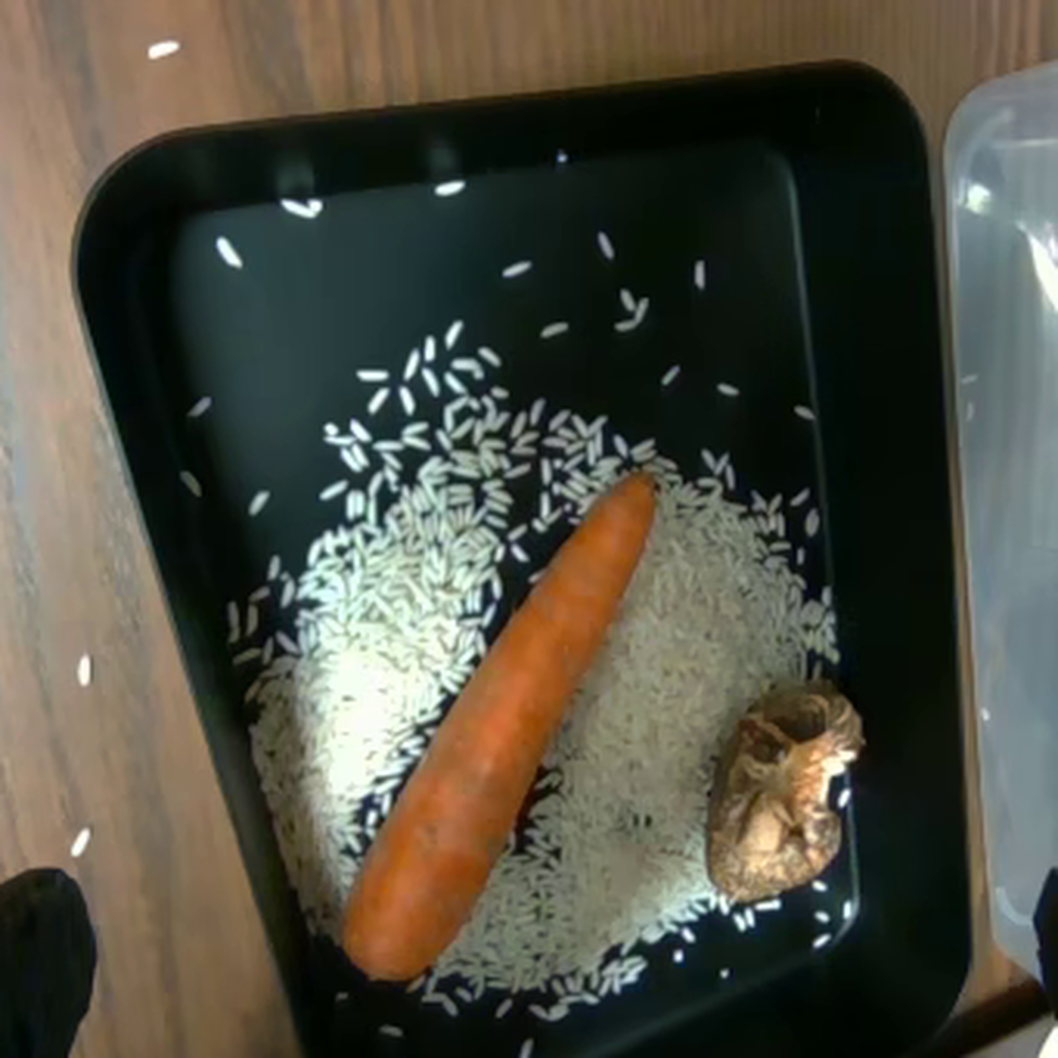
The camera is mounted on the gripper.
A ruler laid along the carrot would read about 5 inches.
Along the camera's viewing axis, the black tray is 10 inches out.
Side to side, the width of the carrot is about 1 inch.
